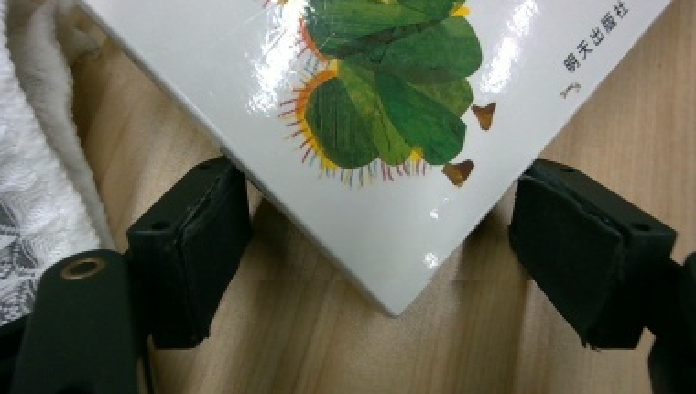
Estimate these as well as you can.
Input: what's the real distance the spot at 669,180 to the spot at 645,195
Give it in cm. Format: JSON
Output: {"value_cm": 0.9}
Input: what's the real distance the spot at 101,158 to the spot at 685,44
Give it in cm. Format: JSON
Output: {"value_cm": 18.2}
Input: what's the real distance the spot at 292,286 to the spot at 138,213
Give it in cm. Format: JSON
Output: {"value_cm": 4.5}
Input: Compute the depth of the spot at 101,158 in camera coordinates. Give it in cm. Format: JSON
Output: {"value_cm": 11.0}
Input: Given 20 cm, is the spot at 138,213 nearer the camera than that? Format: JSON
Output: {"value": true}
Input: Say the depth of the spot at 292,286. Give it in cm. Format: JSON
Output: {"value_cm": 10.1}
